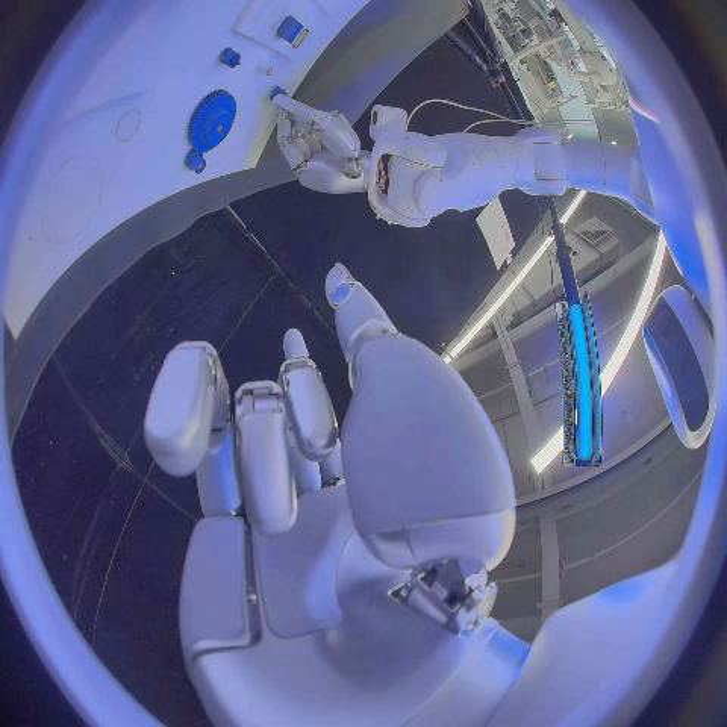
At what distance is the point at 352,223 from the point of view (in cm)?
83.9

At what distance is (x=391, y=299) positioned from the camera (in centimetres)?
101.1

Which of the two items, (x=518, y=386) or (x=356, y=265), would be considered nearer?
(x=356, y=265)

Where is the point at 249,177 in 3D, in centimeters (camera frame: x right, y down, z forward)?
(-20.6, -28.1, 29.6)

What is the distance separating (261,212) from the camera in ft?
2.438

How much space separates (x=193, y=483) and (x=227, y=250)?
2.380 ft

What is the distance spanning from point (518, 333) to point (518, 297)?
53.6cm

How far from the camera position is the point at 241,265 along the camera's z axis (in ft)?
2.445

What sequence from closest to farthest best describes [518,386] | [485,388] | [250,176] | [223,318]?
[250,176]
[223,318]
[518,386]
[485,388]

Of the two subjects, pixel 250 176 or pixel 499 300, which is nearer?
pixel 250 176

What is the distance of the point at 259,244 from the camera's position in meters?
0.794

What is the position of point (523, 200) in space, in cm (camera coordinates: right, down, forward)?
(108.3, -84.7, 90.9)

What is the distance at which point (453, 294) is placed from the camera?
106.0 cm

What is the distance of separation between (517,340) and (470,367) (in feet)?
2.547

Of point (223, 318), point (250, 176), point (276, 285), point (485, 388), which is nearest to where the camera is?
point (250, 176)

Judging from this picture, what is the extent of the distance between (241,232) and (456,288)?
1.122 metres

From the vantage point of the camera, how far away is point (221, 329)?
0.649 meters

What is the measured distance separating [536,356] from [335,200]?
9.467 ft

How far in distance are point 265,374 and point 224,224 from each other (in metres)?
0.564

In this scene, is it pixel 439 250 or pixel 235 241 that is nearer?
pixel 235 241

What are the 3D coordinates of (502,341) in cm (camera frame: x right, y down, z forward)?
(190.5, -22.0, 229.3)

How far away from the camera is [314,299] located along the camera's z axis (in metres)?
0.932

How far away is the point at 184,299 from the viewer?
0.564m
